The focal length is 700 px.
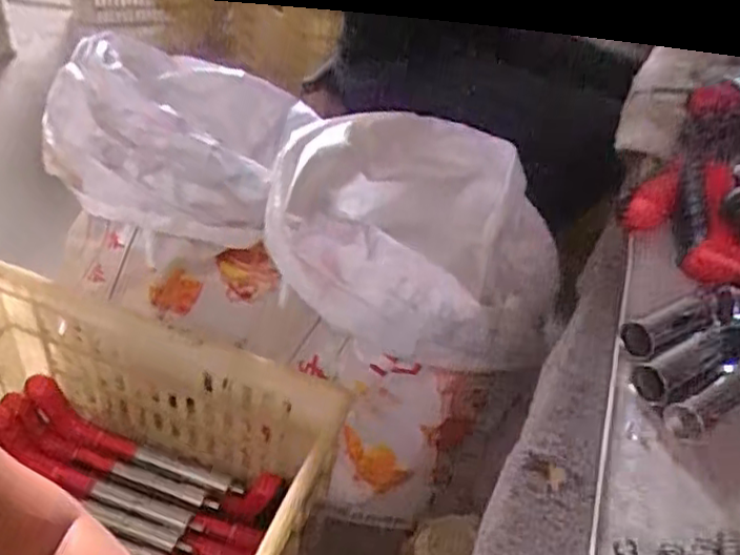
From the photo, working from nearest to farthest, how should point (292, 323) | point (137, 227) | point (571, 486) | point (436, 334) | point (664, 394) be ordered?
point (571, 486) → point (664, 394) → point (436, 334) → point (137, 227) → point (292, 323)

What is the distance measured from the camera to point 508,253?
90.1 cm

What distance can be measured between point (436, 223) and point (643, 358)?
46.4cm

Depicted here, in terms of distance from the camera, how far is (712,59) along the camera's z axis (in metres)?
0.93

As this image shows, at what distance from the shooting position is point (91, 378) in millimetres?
937

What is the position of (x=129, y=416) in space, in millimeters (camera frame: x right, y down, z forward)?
(-328, 190, 957)

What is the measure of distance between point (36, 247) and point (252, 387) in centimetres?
113.5

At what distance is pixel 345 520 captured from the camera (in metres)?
0.97

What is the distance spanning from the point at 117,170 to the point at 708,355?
2.253ft

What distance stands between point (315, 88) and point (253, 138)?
327mm

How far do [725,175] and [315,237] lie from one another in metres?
0.41

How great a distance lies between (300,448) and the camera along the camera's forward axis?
89.8 centimetres

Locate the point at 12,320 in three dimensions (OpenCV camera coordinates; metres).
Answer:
(-0.461, 0.055, 0.903)

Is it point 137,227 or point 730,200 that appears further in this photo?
point 137,227

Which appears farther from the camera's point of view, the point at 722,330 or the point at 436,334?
the point at 436,334

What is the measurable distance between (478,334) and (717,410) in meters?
0.39

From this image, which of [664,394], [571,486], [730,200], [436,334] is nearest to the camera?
[571,486]

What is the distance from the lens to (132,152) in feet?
2.79

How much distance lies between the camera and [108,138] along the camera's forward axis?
2.793 feet

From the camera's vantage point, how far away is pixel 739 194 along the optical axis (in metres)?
0.57

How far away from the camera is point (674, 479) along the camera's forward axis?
43.1 cm

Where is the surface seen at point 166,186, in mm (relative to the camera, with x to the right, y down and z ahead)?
(-251, -112, 865)

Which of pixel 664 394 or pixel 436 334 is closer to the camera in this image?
pixel 664 394
